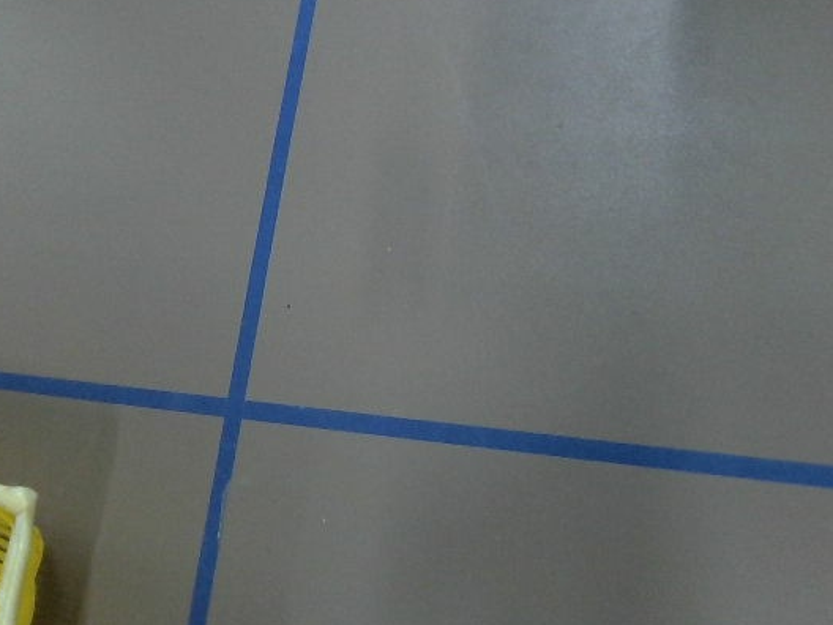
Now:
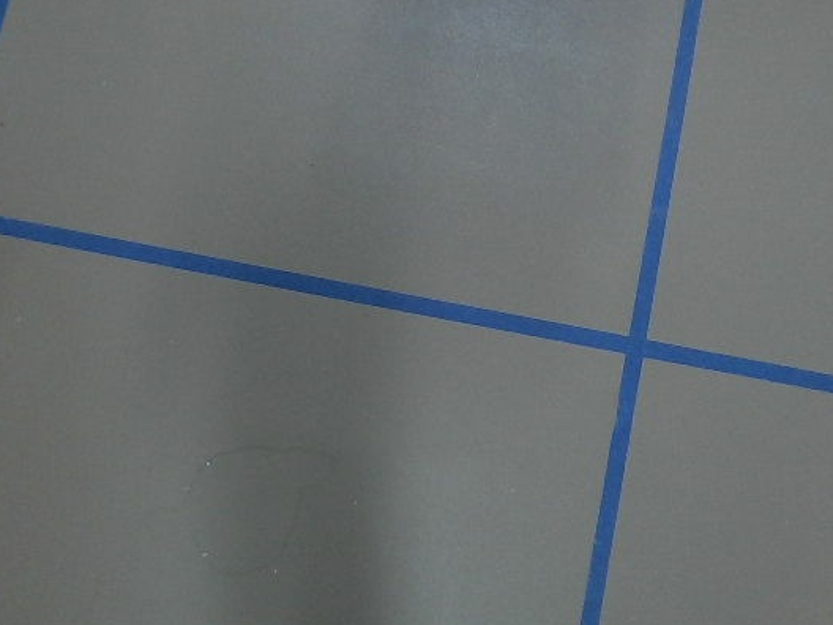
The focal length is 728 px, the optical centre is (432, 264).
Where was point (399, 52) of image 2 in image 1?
[713, 172]
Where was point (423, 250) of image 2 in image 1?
[785, 403]
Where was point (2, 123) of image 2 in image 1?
[287, 305]
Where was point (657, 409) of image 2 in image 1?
out of view
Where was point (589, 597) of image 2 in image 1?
out of view
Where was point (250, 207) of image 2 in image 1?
[563, 370]
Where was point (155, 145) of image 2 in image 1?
[449, 311]
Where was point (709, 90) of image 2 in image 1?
out of view
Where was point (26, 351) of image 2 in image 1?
[333, 558]
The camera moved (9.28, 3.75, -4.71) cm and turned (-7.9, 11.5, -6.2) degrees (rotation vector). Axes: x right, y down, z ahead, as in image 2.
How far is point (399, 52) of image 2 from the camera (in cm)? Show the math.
Same point in image 1: (713, 172)
Lens distortion: small
With the camera's turn undone = (713, 172) rotated by (7.9, -11.5, 6.2) degrees = (573, 98)
Shift in x = 573 − 399 = 174 px
Pixels from centre = 573 − 432 = 141 px
Depth = (focal length × move right − pixels from centre × move ahead) / shift = (728 × 9.28 − 141 × (-4.71)) / 174 = (6755.84 − (-664.11)) / 174 = 7419.95 / 174 = 42.6 cm
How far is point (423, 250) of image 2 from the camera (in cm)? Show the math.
Same point in image 1: (785, 403)
Lens distortion: small
With the camera's turn undone = (785, 403) rotated by (7.9, -11.5, 6.2) degrees = (604, 321)
Shift in x = 604 − 423 = 181 px
Pixels from centre = 604 − 432 = 172 px
Depth = (focal length × move right − pixels from centre × move ahead) / shift = (728 × 9.28 − 172 × (-4.71)) / 181 = (6755.84 − (-810.12)) / 181 = 7565.96 / 181 = 41.8 cm
